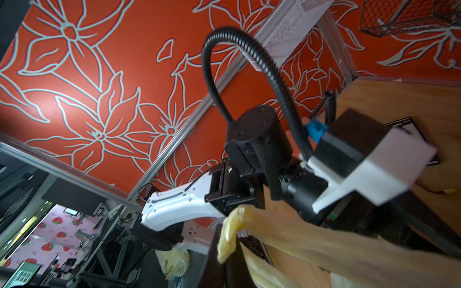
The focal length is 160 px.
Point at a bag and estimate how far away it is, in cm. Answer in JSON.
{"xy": [173, 259], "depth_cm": 80.8}
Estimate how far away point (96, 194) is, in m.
0.71
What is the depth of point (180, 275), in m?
0.80
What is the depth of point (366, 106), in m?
0.60
